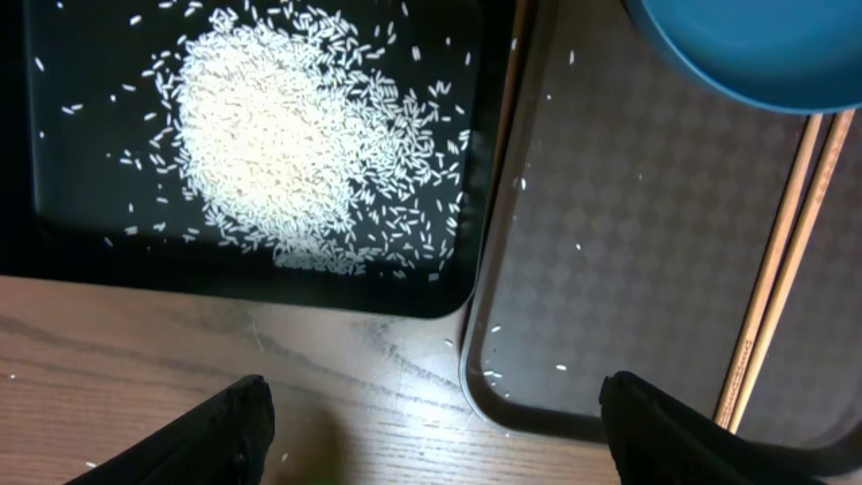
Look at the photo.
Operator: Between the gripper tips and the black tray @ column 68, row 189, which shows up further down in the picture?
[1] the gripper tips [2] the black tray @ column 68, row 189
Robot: 1
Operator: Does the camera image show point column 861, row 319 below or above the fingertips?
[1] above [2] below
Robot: 1
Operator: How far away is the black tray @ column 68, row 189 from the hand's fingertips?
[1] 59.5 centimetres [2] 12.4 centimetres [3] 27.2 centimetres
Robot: 3
